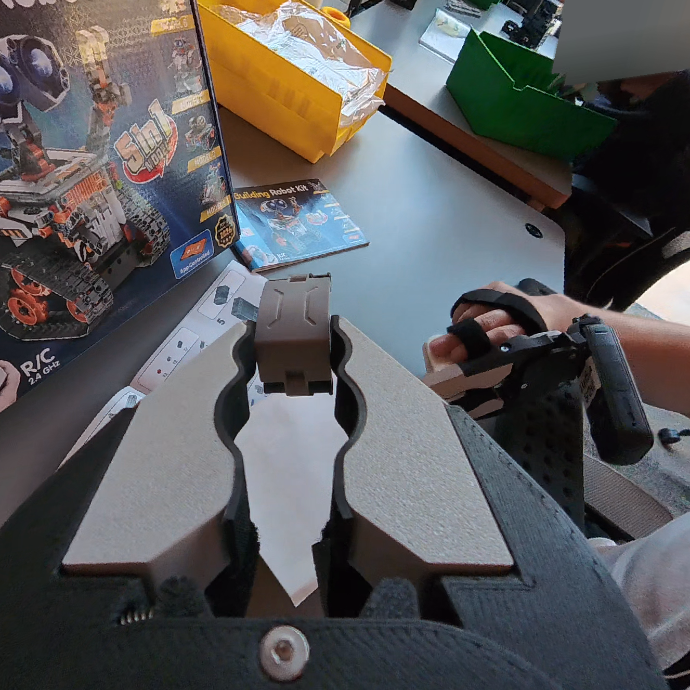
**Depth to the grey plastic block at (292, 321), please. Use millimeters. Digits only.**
132

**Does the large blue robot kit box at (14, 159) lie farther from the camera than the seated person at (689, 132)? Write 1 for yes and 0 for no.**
0

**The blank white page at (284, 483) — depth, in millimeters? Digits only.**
303

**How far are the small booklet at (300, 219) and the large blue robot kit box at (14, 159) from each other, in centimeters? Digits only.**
33.5

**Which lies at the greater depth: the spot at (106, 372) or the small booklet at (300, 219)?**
small booklet at (300, 219)

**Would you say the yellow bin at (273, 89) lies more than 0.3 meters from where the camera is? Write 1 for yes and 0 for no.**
1

